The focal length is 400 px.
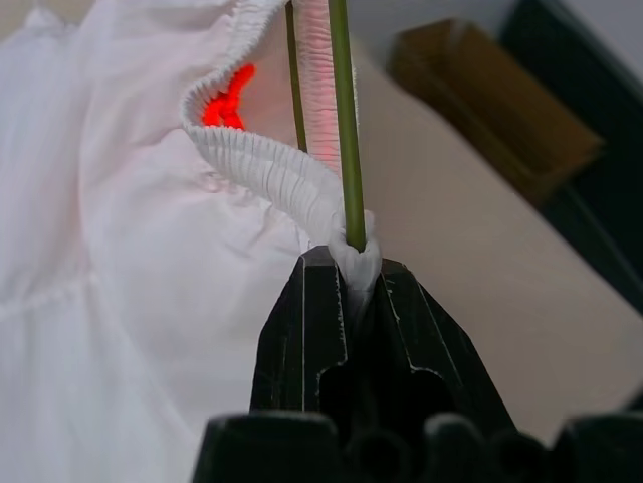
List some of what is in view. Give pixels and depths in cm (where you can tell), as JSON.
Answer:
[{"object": "thin wire hanger", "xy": [342, 121]}, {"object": "cardboard box", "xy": [492, 100], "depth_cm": 90.5}]

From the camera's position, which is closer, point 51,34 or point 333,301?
point 333,301

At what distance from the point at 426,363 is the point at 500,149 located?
0.879m

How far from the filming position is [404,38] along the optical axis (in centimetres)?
93.1

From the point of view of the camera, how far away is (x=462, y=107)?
0.877 m

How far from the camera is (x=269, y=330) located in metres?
0.066

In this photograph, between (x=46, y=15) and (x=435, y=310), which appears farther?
(x=46, y=15)

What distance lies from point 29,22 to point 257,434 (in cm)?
51.4

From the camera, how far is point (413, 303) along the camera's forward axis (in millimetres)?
70

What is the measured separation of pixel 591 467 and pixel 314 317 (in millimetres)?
40

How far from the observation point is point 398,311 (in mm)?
68

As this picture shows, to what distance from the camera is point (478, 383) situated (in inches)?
2.38

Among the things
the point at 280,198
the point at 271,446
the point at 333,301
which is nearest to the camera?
the point at 271,446

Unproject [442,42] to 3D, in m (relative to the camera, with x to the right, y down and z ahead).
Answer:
(0.299, -0.466, 0.937)

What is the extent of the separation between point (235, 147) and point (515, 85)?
3.131ft

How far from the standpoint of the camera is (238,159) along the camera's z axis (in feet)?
0.356

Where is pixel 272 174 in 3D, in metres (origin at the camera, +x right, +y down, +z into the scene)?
(-0.011, -0.017, 0.104)

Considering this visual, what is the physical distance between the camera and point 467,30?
910 mm
